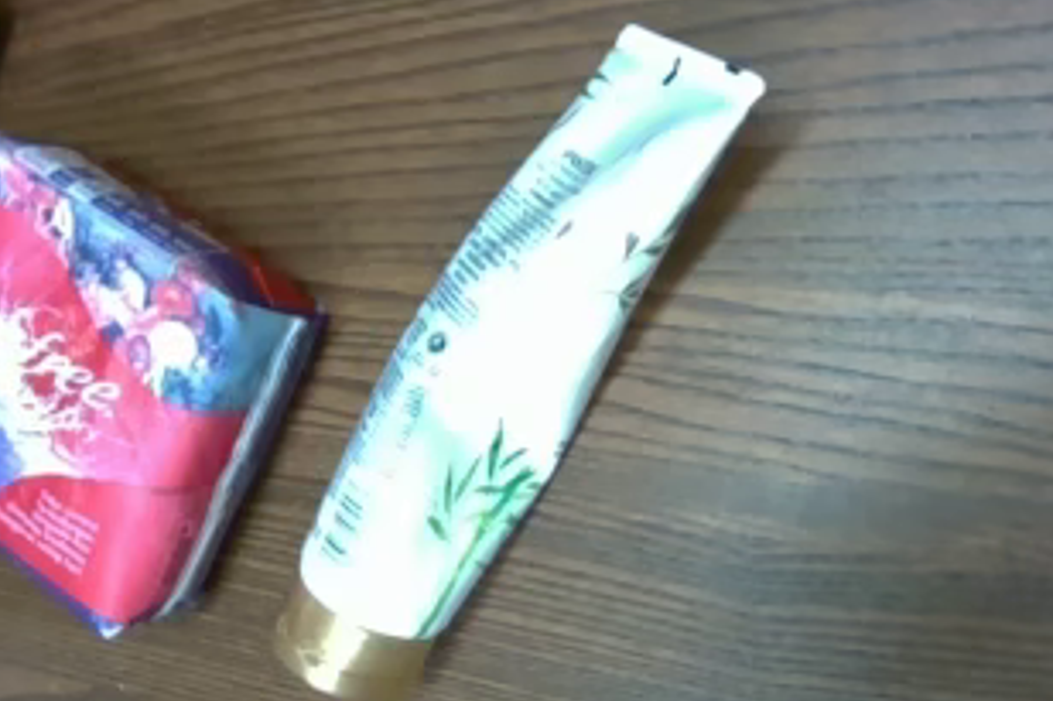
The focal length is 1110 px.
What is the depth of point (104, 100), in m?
0.399
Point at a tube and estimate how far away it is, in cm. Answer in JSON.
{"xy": [507, 347], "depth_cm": 30.6}
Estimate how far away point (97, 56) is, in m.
0.398
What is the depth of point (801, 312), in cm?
31.8
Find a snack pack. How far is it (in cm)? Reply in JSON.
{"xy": [97, 343], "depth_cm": 33.4}
